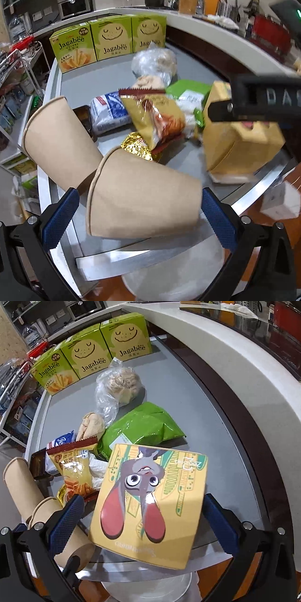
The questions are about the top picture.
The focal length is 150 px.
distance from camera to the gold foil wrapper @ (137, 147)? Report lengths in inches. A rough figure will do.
about 6in
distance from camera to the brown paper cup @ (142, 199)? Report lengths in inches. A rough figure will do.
about 4in
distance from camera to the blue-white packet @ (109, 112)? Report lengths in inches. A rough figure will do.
about 7in
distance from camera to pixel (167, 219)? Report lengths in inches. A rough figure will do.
about 4in
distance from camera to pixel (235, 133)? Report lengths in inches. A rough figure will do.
about 4in
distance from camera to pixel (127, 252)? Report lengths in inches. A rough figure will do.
about 5in
